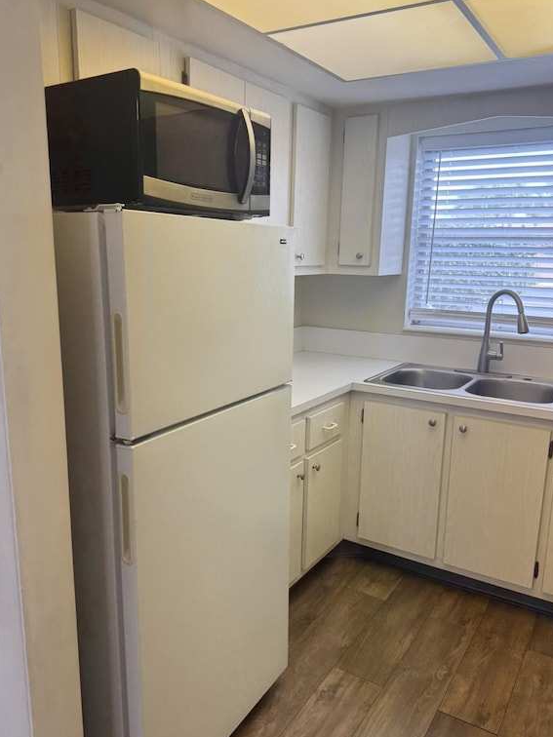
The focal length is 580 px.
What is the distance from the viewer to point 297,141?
258cm

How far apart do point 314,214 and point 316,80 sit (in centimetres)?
61

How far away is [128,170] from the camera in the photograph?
1258 mm

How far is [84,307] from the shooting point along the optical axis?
1.23 meters

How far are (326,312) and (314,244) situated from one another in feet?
1.87

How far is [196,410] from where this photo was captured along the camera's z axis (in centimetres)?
139

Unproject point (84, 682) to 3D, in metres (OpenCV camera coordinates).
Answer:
(-0.48, 0.78, 1.43)

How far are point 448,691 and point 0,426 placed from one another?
175cm

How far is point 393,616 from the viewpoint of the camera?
2384mm

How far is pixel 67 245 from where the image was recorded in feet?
4.00

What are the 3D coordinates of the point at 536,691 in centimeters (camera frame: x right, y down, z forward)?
(90, 111, 198)

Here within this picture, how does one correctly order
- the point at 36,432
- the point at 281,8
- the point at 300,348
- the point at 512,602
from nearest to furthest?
the point at 36,432 → the point at 281,8 → the point at 512,602 → the point at 300,348

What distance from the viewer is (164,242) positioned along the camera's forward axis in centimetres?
123

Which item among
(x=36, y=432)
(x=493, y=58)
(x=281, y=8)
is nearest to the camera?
(x=36, y=432)

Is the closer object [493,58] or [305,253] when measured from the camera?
[493,58]

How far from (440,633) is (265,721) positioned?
82 cm

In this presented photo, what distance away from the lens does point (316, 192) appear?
280 centimetres

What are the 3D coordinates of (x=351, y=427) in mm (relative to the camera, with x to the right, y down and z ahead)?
(344, 271, 2666)

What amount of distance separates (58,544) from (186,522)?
12.2 inches

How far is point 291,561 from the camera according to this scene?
2.31m

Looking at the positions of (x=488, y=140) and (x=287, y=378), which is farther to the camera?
(x=488, y=140)

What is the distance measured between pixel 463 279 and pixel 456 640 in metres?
1.69

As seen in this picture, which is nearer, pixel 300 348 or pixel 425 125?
pixel 425 125
